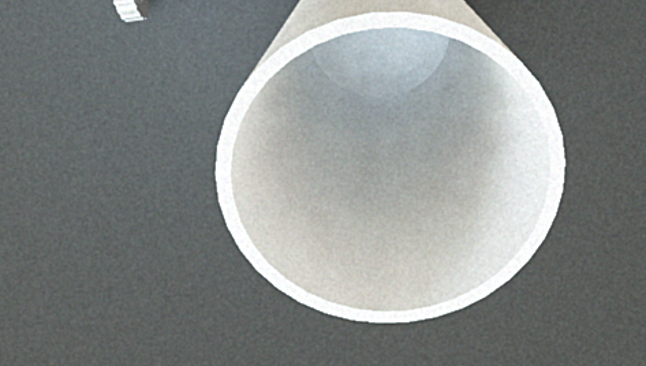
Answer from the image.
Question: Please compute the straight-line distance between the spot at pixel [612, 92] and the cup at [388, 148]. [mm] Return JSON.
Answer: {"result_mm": 87}

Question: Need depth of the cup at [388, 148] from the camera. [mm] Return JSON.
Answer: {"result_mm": 259}

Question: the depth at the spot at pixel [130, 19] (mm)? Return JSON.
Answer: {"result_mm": 268}

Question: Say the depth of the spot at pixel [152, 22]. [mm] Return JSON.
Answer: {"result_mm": 282}

